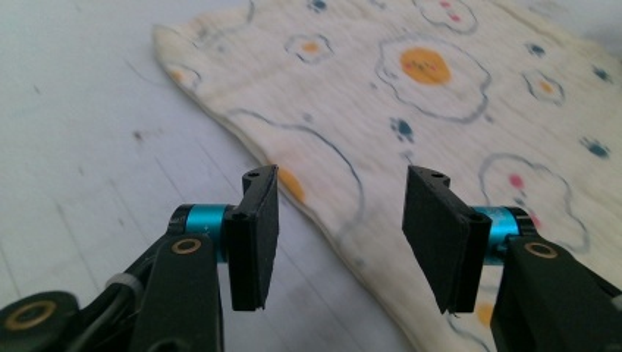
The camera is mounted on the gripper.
Input: Work out how far the cloth near (442, 96) is from the camera's viewpoint.
(a) 2.1 in (b) 7.8 in (c) 4.0 in
Output: b
Input: please estimate depth for the point at (207, 119)
(a) 3.0 in (b) 6.3 in (c) 1.5 in (d) 0.7 in
Output: b
Input: Camera-to-point at (418, 231) range?
(a) 1.8 in (b) 3.7 in (c) 0.4 in (d) 0.9 in
Output: b
Input: distance camera the point at (179, 88)
(a) 4.1 in (b) 6.6 in
Output: b
Input: How far does the camera sit from the point at (430, 21)?
(a) 6.5 in (b) 9.8 in (c) 2.9 in (d) 4.4 in
Output: b
Input: what depth is the point at (489, 156) at
(a) 3.2 in (b) 6.9 in
Output: b
